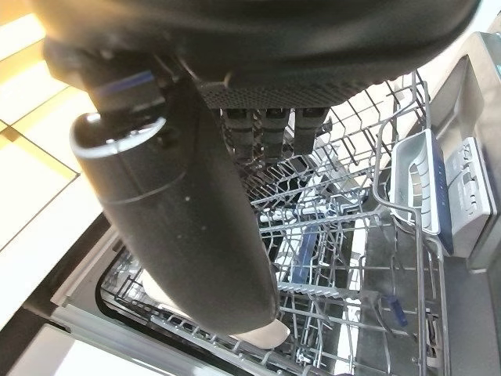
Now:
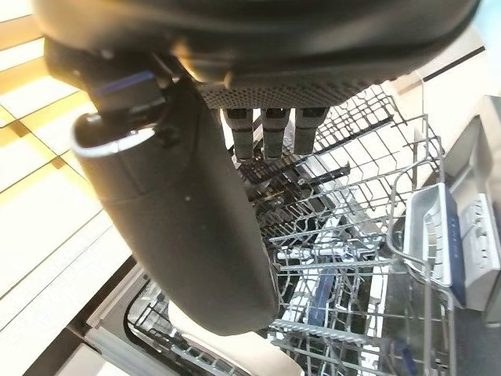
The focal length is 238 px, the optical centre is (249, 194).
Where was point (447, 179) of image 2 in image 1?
[432, 127]
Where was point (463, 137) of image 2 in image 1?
[449, 82]
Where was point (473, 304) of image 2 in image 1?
[459, 251]
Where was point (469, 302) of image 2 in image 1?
[456, 249]
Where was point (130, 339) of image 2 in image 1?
[105, 314]
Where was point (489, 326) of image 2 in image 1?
[474, 272]
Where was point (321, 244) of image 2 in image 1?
[304, 203]
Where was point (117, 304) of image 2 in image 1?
[86, 278]
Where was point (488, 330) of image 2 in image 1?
[473, 277]
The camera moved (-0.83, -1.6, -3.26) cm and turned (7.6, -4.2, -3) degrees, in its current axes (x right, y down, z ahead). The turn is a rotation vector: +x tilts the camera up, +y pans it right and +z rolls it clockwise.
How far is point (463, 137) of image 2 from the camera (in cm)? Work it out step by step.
In image 1: (449, 82)
Lens distortion: small
With the camera's turn undone = (449, 82) rotated by (-7.6, 4.2, 3) degrees = (474, 123)
Shift in y = 123 - 137 = -14 px
Pixels from centre = 123 - 194 = -71 px
Depth = (focal length * move down - pixels from centre * move ahead) / shift = (238 * (-1.6) - (-71) * (-3.26)) / (-14) = (-380.8 - 231.46) / (-14) = -612.26 / (-14) = 43.7 cm
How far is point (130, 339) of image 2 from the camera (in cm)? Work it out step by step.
In image 1: (105, 314)
Lens distortion: small
With the camera's turn undone = (105, 314) rotated by (-7.6, 4.2, 3) degrees = (111, 342)
Shift in x = 111 - 130 = -19 px
Pixels from centre = 111 - 249 = -138 px
Depth = (focal length * move right - pixels from centre * move ahead) / shift = (238 * (-0.83) - (-138) * (-3.26)) / (-19) = (-197.54 - 449.88) / (-19) = -647.42 / (-19) = 34.1 cm
